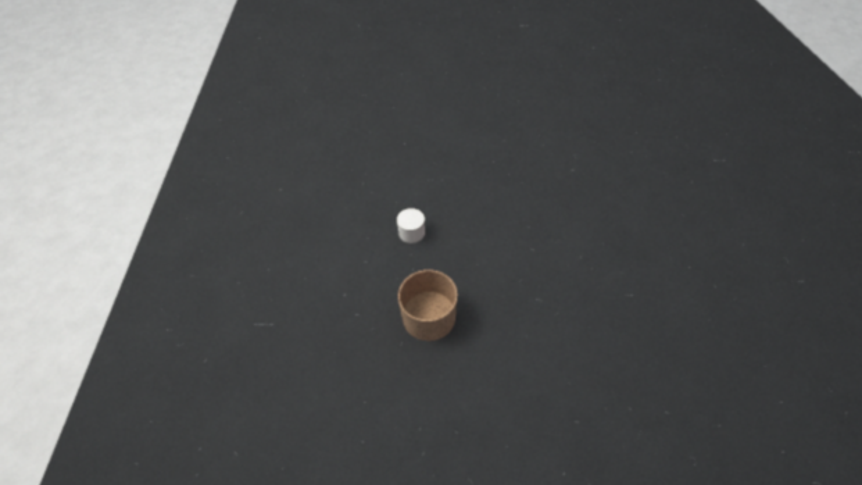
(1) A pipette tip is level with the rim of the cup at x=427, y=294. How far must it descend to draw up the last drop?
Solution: approx. 4 centimeters
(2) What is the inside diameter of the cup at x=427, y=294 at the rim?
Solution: approx. 6 centimeters
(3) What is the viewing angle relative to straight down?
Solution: approx. 37 degrees
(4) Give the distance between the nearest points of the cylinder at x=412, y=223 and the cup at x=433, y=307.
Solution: approx. 8 centimeters
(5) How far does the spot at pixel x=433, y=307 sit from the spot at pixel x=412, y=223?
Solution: approx. 11 centimeters
